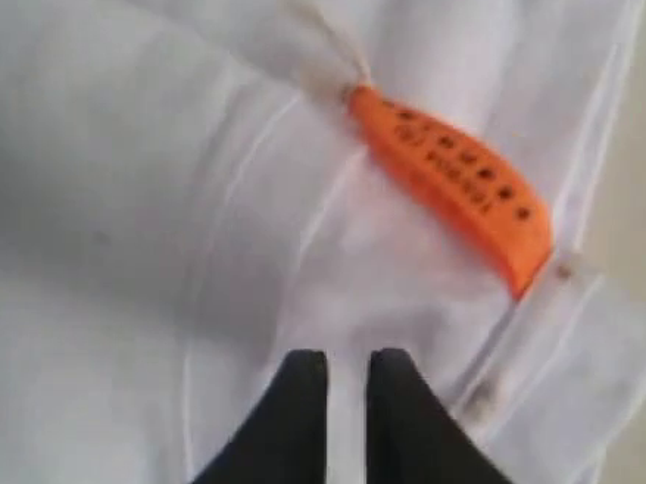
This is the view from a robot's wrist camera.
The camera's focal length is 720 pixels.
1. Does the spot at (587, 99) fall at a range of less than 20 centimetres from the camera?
Yes.
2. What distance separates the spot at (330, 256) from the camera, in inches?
About 6.2 inches.
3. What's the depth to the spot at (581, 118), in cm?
About 15.5 centimetres.
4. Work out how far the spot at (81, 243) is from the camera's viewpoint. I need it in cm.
About 17.1 centimetres.
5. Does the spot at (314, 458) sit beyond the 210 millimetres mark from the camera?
No.
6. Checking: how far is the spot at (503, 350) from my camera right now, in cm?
About 15.3 centimetres.
